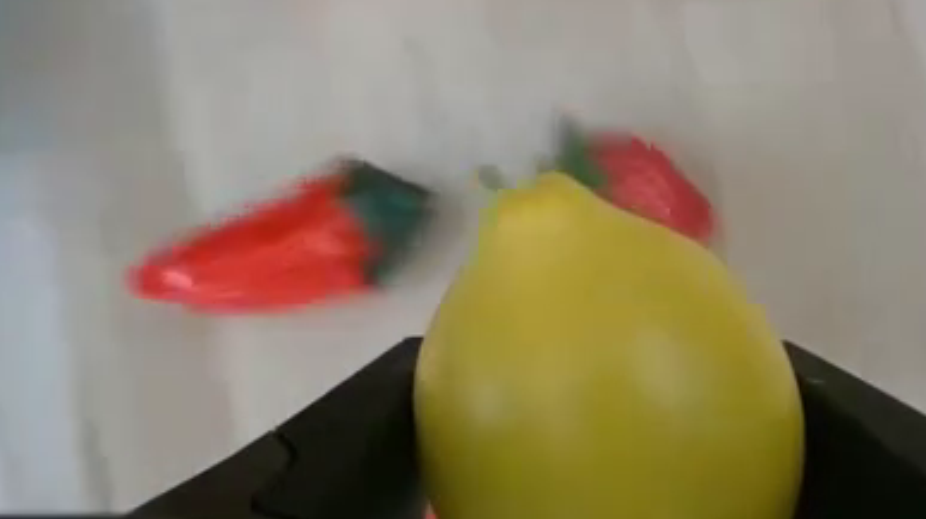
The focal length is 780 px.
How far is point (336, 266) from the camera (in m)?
0.175
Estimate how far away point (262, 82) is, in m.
0.206
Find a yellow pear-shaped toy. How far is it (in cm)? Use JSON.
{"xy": [608, 417], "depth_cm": 7.1}
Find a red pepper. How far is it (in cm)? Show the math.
Position in the image: (312, 247)
Edge pixels: (189, 305), (427, 192)
Size in the image = √((427 - 189)² + (305 - 192)²) = 263 px
Physical size ≈ 6.2 cm
Distance from the camera = focal length × physical size / size in the image = 780 × 6.2 / 263 = 18.4 cm
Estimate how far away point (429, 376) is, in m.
0.082
